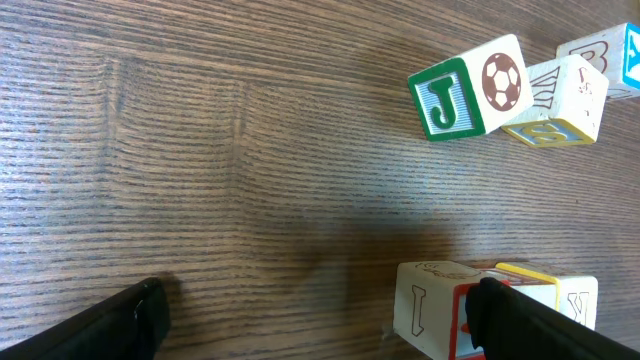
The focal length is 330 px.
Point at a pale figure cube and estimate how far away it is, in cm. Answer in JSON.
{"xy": [558, 123], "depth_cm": 13.9}
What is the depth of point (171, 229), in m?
0.100
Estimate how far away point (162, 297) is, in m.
0.094
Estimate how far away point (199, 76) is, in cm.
10.2
